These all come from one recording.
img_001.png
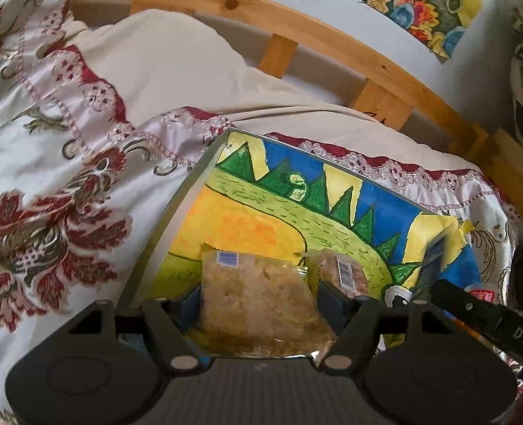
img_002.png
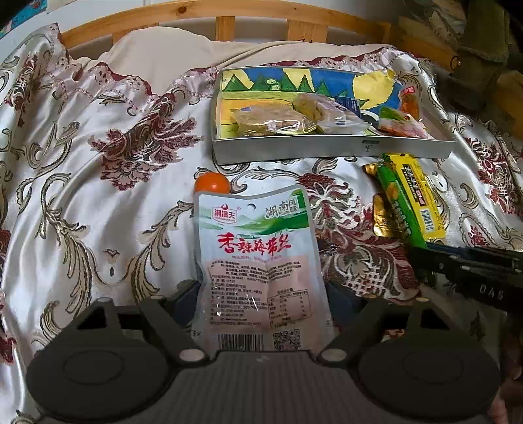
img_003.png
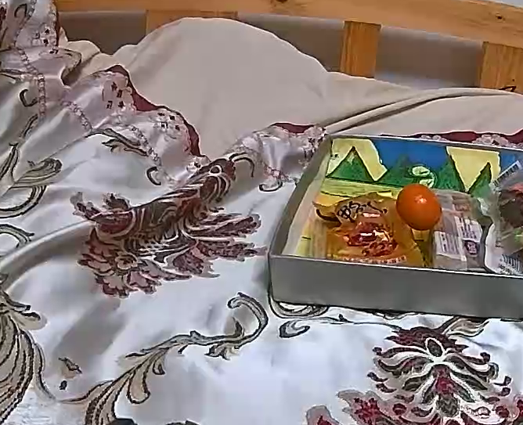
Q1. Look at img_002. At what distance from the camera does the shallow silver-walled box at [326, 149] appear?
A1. The depth is 26.4 centimeters.

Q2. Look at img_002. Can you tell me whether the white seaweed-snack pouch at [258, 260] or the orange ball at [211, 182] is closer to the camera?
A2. Looks like the white seaweed-snack pouch.

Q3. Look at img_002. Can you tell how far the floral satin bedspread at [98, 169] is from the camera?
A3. That's 19.8 centimeters.

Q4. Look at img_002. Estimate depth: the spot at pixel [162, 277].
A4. Depth: 16.9 centimeters.

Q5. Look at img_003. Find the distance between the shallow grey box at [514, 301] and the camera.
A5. 33.9 centimeters.

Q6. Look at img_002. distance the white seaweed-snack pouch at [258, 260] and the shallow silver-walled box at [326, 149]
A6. The distance is about 16.9 centimeters.

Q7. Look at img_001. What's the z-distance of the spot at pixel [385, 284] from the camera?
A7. The camera is 24.0 centimeters from the spot at pixel [385, 284].

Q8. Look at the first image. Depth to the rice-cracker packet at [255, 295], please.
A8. I'd estimate 13.8 centimeters.

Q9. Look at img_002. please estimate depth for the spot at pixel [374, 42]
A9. Estimated at 53.9 centimeters.

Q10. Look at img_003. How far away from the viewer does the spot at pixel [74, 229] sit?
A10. The depth is 35.6 centimeters.

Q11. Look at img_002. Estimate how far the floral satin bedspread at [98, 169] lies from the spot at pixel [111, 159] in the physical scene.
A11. My estimate is 2.2 centimeters.

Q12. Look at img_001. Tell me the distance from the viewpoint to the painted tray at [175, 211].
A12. I'd estimate 20.5 centimeters.

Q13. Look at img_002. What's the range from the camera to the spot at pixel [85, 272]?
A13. Approximately 14.0 centimeters.

